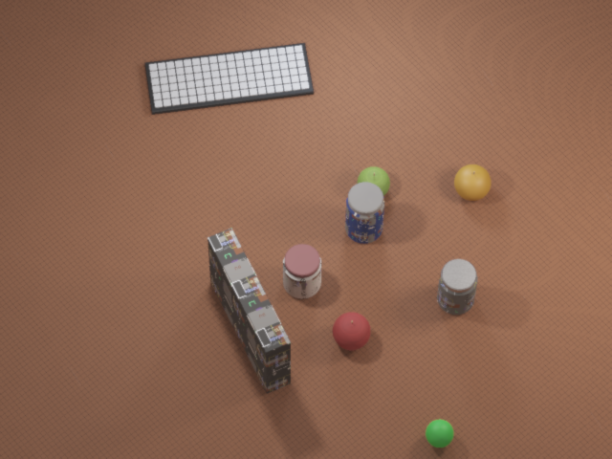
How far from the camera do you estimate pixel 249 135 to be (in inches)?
198.70

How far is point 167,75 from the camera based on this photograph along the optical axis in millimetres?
5103

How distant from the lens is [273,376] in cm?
469.3

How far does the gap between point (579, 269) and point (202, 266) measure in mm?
794

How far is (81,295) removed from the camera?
4.858m

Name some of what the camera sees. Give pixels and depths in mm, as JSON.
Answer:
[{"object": "ball", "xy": [439, 433], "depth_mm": 4656}]

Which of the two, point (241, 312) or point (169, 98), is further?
point (169, 98)

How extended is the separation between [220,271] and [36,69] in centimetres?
73.4

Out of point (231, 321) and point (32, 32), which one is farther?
point (32, 32)

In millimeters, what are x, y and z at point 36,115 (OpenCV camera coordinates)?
(-587, -249, 5068)

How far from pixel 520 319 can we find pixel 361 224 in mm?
386

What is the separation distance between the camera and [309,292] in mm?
4832

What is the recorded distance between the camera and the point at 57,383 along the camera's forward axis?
15.623 ft

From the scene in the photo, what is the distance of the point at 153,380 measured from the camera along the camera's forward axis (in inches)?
187.70

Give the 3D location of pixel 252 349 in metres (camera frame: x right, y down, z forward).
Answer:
(-0.108, 0.243, 4.706)

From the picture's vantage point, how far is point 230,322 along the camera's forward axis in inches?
190.19

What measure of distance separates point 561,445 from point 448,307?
1.215 ft
